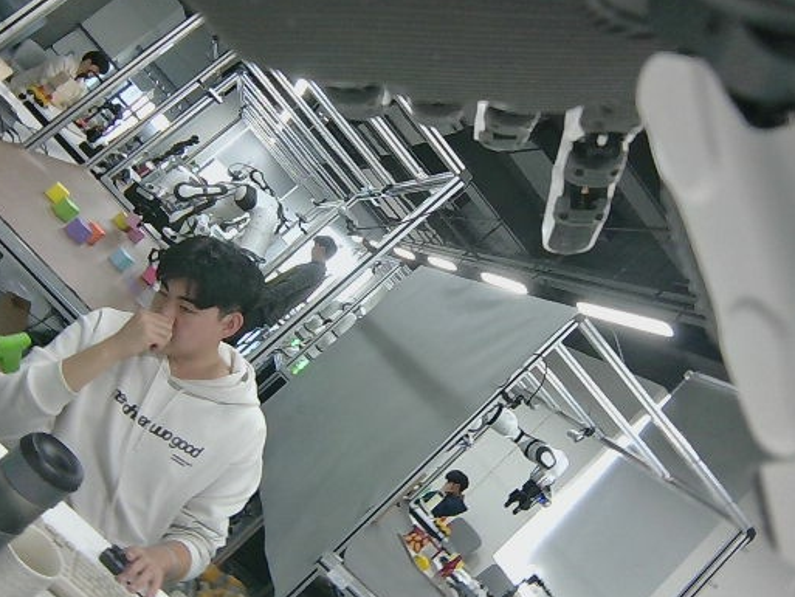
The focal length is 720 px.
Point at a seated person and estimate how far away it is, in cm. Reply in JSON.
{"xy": [146, 419], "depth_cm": 137.9}
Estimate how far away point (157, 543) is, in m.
1.38
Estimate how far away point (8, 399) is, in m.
1.30
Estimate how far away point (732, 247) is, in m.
0.07
